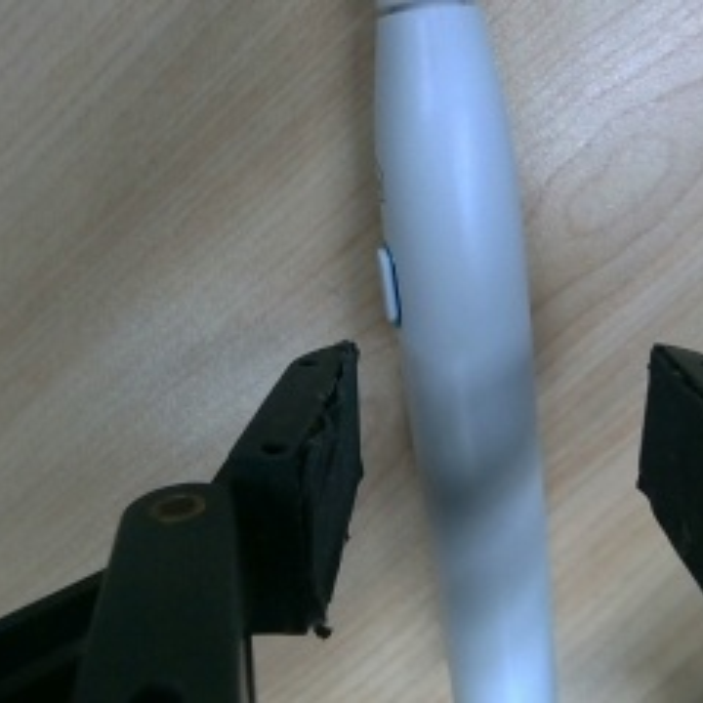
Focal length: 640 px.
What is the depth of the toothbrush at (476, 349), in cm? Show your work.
Real span ≈ 2.3 cm
Edges: (403, 357), (531, 344)
Apparent span = √((531 - 403)² + (357 - 344)²) = 129 px
Distance = focal length · real span / apparent span = 640 · 2.3 / 129 = 11.4 cm
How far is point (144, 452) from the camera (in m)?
0.133
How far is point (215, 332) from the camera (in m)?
0.126
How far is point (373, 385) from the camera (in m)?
0.133
